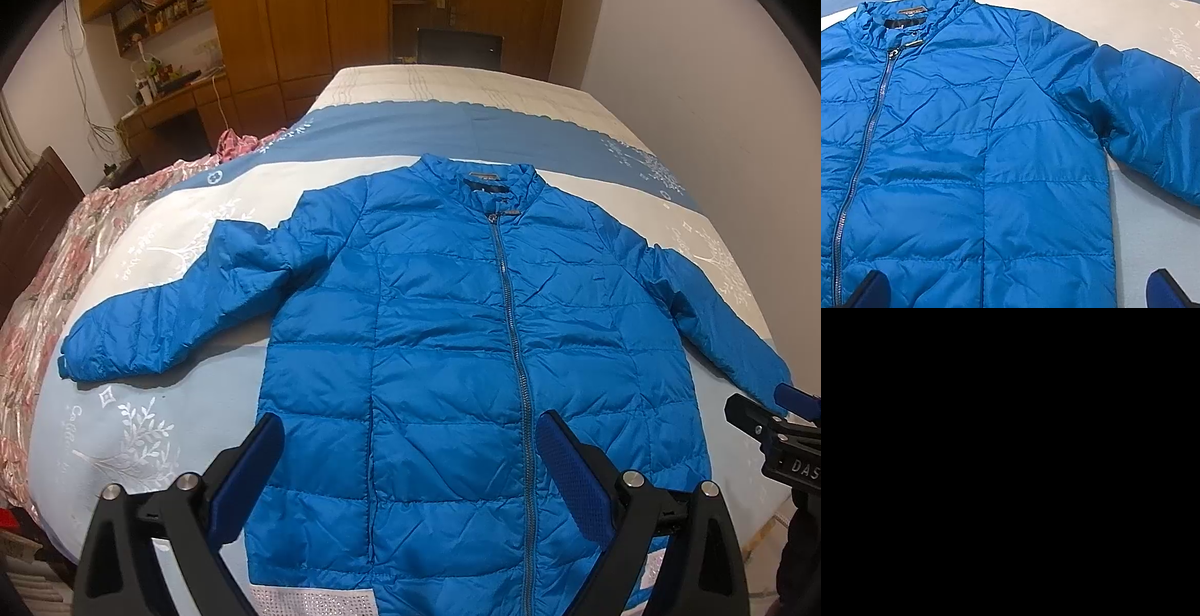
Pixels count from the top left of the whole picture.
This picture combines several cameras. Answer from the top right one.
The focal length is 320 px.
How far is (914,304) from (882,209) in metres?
0.087

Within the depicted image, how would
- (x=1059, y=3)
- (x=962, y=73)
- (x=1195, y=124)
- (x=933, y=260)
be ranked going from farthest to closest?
(x=1059, y=3) > (x=962, y=73) > (x=1195, y=124) > (x=933, y=260)

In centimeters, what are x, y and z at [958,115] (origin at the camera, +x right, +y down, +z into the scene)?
(-5.2, -4.0, 31.3)

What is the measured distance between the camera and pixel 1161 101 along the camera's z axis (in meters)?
0.290

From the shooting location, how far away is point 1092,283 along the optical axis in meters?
0.214

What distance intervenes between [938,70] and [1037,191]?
0.629 ft

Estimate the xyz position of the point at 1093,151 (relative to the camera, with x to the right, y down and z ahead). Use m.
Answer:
(0.076, -0.003, 0.281)

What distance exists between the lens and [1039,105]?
12.32 inches

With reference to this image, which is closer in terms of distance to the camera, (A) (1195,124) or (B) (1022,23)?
(A) (1195,124)

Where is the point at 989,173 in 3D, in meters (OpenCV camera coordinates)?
(-0.018, 0.017, 0.273)

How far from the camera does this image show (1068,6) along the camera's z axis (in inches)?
16.83

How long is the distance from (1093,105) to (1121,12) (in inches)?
9.11

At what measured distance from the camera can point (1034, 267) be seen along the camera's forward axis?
0.735 feet

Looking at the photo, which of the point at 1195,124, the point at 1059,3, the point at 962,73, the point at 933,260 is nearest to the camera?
the point at 933,260

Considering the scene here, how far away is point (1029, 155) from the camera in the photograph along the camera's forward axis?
28.1 cm

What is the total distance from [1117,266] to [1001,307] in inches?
3.94

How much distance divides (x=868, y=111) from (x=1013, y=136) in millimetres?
167

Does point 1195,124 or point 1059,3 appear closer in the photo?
point 1195,124

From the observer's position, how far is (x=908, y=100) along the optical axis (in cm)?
33.0

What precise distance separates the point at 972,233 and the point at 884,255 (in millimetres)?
76

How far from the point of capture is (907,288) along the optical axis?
218 mm

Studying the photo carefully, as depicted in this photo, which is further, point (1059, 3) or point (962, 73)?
point (1059, 3)

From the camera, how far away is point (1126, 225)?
0.253 meters
